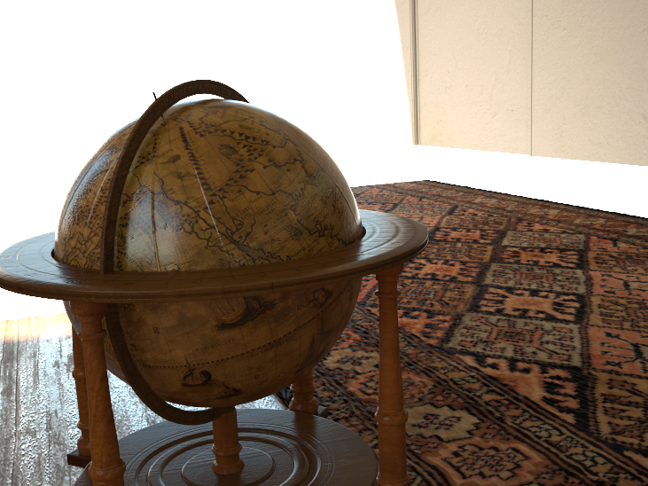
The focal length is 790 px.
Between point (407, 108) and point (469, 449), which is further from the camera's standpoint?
point (407, 108)

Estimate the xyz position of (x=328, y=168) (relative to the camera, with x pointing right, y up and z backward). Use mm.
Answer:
(11, 206, -2172)

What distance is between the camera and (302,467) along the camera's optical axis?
245 cm

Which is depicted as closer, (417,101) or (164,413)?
(164,413)

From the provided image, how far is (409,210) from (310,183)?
6.98 meters

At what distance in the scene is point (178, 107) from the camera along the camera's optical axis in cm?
214

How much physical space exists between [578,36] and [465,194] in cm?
512

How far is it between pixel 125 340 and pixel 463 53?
16.1 meters

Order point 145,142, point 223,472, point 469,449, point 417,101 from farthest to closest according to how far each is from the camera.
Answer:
1. point 417,101
2. point 469,449
3. point 223,472
4. point 145,142

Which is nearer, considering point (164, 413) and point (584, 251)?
point (164, 413)

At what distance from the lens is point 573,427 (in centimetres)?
318

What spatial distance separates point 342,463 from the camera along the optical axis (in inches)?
97.3

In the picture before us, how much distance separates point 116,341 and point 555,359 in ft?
8.65

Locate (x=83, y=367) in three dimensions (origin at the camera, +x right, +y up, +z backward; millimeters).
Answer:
(-815, -423, -2619)

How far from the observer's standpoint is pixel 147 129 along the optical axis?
2020 mm

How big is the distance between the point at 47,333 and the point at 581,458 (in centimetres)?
332

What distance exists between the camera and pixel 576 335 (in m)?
4.32

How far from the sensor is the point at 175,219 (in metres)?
1.90

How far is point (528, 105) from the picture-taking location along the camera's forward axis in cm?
1501

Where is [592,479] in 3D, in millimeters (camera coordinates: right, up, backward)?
(926, -817, -2761)

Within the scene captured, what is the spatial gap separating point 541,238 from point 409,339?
309cm

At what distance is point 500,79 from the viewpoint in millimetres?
15940

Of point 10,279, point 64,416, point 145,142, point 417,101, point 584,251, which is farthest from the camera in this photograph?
point 417,101
